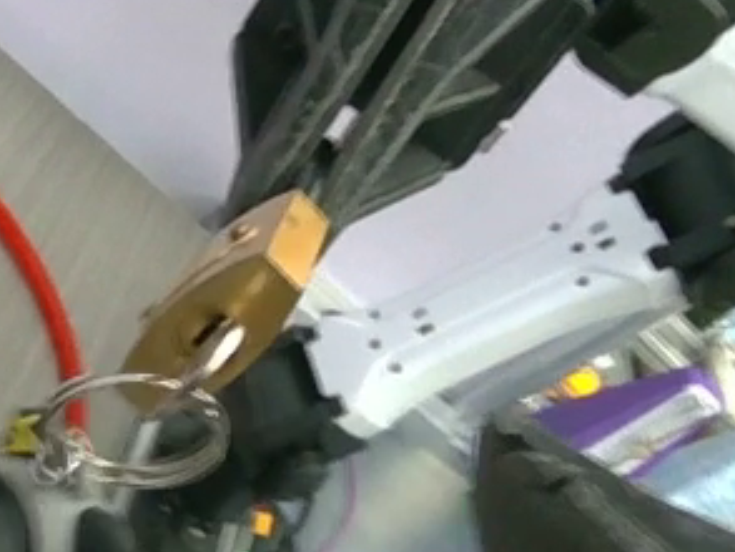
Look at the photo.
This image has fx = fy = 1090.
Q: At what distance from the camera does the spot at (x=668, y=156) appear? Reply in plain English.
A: Approximately 58.2 cm.
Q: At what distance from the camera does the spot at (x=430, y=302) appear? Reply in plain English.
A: Approximately 61.6 cm.
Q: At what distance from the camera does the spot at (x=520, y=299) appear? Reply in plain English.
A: Approximately 59.8 cm.
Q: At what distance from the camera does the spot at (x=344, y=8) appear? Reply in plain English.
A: Approximately 19.2 cm.
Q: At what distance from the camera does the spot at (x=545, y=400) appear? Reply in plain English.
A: Approximately 104.2 cm.
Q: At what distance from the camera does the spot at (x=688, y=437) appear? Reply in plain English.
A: Approximately 98.7 cm.
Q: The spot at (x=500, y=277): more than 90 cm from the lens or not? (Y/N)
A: N
